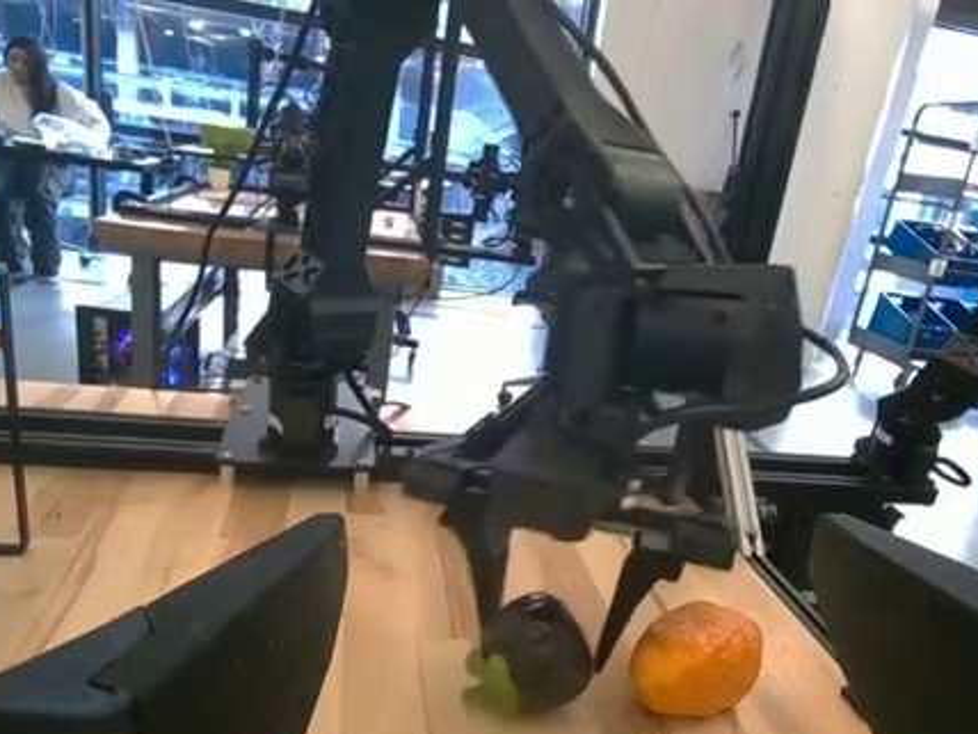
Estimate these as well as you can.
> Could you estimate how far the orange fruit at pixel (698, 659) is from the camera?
0.398m
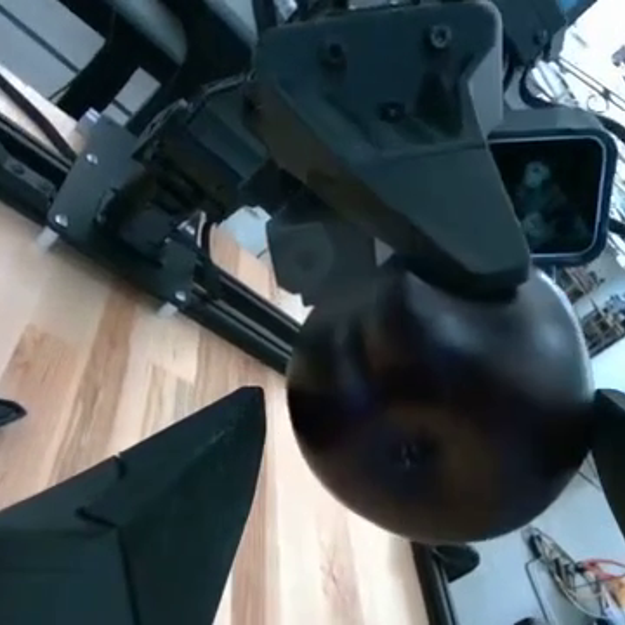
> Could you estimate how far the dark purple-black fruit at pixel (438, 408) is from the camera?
0.092m
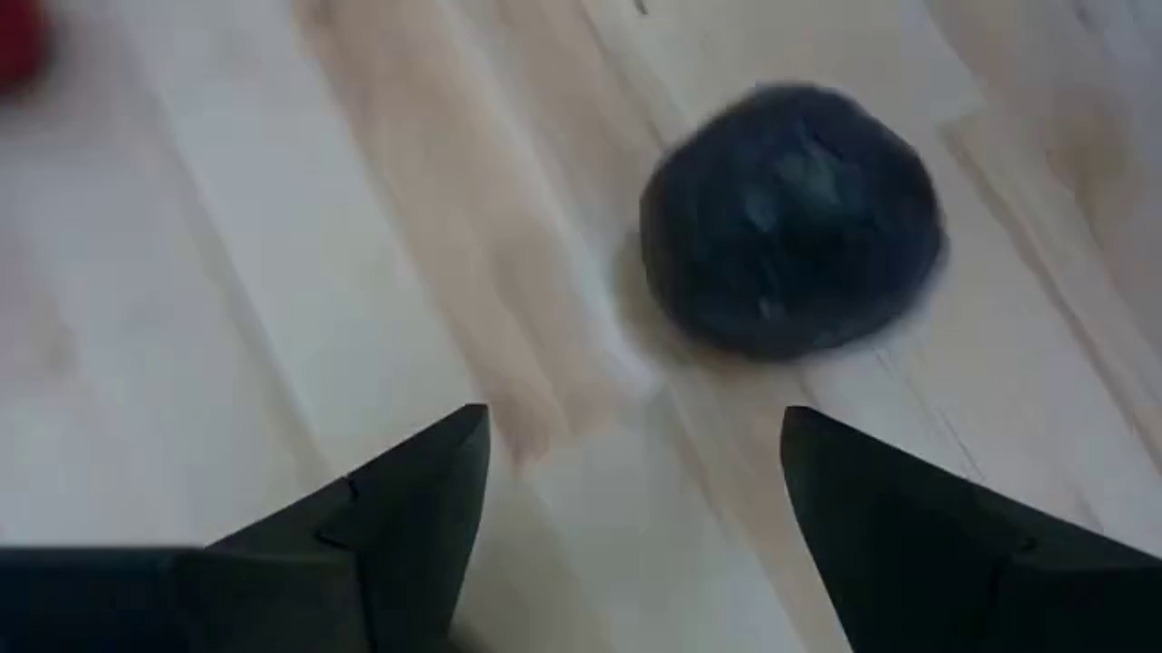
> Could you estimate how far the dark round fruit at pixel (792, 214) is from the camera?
0.109m
